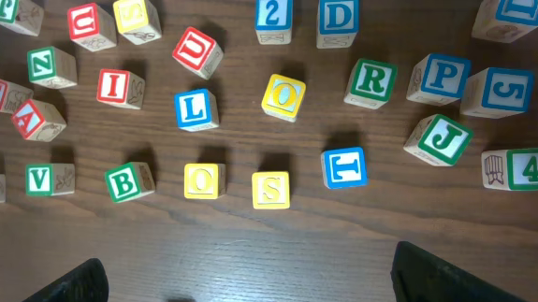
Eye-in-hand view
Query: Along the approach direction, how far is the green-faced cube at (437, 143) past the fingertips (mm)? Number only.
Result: 144
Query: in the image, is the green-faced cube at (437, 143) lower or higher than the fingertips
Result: higher
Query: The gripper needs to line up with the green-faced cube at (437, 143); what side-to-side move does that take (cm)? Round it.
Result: right 15
